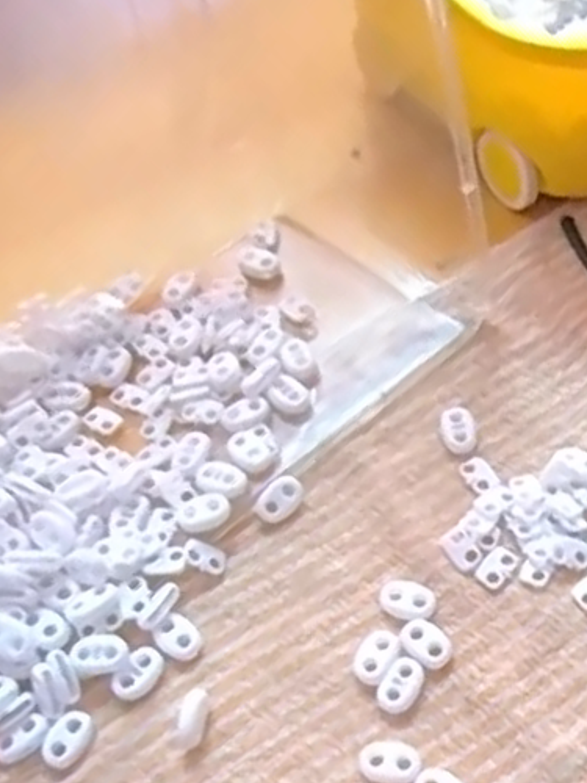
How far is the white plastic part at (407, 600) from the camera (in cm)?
40.3
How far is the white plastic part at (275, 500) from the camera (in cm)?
42.8
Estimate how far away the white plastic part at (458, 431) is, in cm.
44.1
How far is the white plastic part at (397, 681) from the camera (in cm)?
38.7
